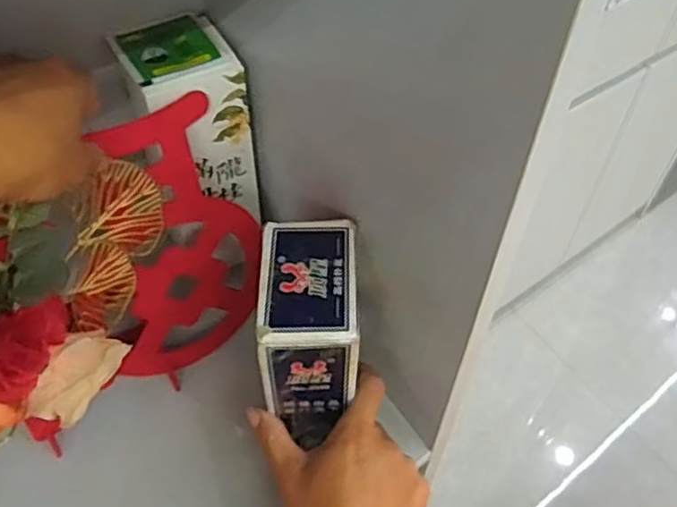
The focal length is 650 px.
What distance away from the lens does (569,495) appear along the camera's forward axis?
155.8 cm

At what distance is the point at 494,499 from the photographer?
1533 millimetres

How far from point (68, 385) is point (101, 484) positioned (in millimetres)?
127

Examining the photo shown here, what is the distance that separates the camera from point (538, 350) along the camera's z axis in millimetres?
1763

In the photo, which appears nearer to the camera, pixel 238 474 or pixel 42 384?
pixel 42 384

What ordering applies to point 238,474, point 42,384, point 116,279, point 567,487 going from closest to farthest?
point 42,384 < point 116,279 < point 238,474 < point 567,487

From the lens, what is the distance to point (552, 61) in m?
0.23

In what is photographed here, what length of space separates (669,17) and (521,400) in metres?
1.00

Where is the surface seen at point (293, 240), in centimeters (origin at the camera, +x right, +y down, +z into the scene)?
(-3.0, -1.0, 45.0)

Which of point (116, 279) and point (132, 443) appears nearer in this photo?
point (116, 279)

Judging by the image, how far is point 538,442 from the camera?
162.8cm

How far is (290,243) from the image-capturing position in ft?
1.47

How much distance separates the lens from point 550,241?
1.61 m

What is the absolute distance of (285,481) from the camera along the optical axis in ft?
1.53

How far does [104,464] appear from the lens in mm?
549

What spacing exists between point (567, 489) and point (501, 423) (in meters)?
0.21

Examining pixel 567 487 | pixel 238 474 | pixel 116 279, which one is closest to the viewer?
pixel 116 279

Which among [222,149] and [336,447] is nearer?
[336,447]

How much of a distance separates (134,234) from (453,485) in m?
1.24

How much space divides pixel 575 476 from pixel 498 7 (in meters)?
1.57

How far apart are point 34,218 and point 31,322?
6.9 centimetres

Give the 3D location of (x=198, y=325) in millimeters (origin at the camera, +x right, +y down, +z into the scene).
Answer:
(-116, 59, 570)

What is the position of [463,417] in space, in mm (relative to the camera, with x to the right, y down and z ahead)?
(304, 389, 1598)
